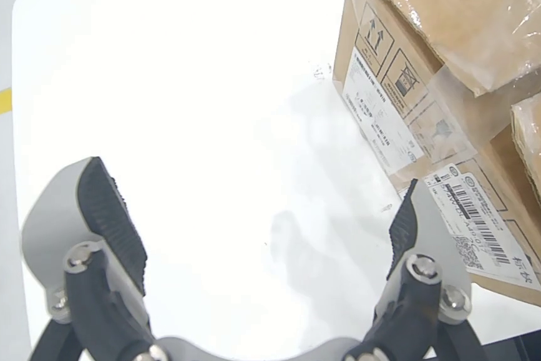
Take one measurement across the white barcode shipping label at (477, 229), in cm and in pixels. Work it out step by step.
Physical span ~ 8.9 cm
Opposite edges: (441, 169), (508, 282)
Span in pixels = sqrt((508 - 441)**2 + (282 - 169)**2) = 131 px
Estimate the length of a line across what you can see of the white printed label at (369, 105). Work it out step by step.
Physical span ~ 9.9 cm
Opposite edges: (348, 71), (406, 165)
Span in pixels = sqrt((406 - 348)**2 + (165 - 71)**2) = 110 px
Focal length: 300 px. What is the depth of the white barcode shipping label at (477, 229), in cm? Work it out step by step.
Depth = focal length * physical span / span in pixels = 300 * 8.9 / 131 = 20.4 cm
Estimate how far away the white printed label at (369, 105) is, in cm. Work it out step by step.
Depth = focal length * physical span / span in pixels = 300 * 9.9 / 110 = 27.0 cm
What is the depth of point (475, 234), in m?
0.201
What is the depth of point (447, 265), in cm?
8.6
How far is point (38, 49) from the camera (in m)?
0.402
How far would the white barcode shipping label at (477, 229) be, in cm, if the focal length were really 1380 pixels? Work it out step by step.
Depth = focal length * physical span / span in pixels = 1380 * 8.9 / 131 = 93.8 cm
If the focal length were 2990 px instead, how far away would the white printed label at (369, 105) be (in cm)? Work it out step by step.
Depth = focal length * physical span / span in pixels = 2990 * 9.9 / 110 = 269.1 cm
